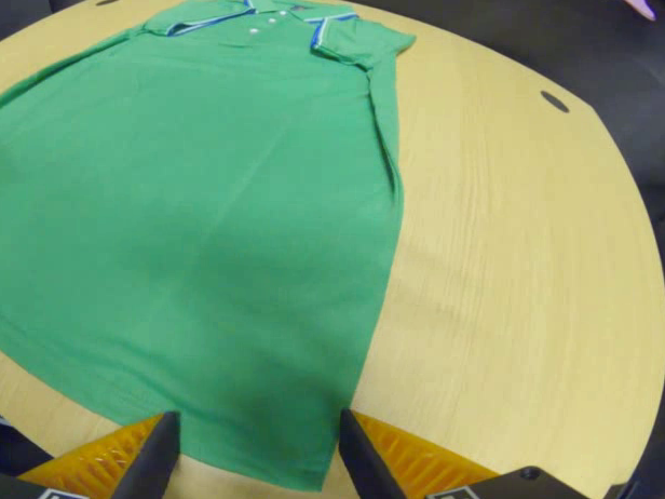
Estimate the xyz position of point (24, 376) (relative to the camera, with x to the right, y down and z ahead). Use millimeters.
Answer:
(-142, 68, 104)

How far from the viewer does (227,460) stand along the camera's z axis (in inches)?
4.47

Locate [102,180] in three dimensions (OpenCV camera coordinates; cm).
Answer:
(-13.7, -5.1, 17.4)

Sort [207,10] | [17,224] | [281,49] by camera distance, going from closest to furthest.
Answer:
[17,224], [281,49], [207,10]

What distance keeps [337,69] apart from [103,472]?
0.370 meters

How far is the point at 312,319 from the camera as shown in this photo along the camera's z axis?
0.514 ft

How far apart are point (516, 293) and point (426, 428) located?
0.107m

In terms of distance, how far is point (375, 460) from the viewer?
9.7cm

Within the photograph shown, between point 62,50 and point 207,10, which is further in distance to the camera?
point 207,10

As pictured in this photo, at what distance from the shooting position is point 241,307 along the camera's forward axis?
15.2 centimetres

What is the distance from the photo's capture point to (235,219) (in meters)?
0.177

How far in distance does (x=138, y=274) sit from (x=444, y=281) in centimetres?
16.0

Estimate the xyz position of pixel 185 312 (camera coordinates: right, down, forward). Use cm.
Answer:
(-6.6, 3.2, 14.3)

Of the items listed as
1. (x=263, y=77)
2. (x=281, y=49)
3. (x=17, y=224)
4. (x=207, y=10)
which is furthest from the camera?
(x=207, y=10)

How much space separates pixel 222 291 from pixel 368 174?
0.407ft

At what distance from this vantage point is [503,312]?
0.601ft

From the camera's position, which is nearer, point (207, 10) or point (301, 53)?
point (301, 53)

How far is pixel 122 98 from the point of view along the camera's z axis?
22.3 centimetres

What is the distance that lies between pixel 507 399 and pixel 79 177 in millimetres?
294

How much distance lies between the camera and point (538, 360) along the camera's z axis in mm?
171

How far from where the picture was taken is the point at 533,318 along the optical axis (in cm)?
18.6

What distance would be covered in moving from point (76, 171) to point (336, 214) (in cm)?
17.0
